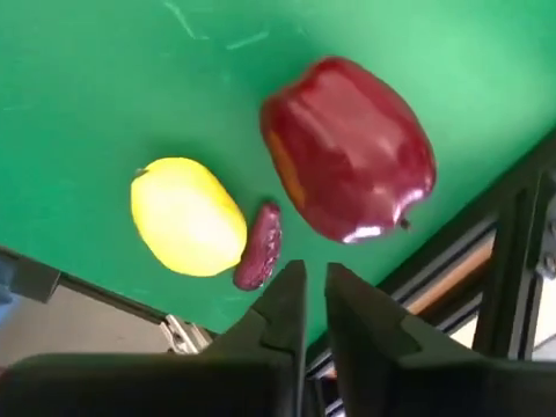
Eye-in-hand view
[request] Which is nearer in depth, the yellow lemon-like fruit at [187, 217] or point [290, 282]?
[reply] Point [290, 282] is nearer.
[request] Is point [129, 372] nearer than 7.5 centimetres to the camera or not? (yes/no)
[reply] Yes.
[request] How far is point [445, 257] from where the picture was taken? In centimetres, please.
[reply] Close to 24 centimetres.
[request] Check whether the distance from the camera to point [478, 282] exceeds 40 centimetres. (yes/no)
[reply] No.
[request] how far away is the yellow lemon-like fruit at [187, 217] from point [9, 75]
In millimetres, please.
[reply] approx 109 millimetres
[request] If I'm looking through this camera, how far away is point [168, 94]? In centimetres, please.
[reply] Roughly 19 centimetres.
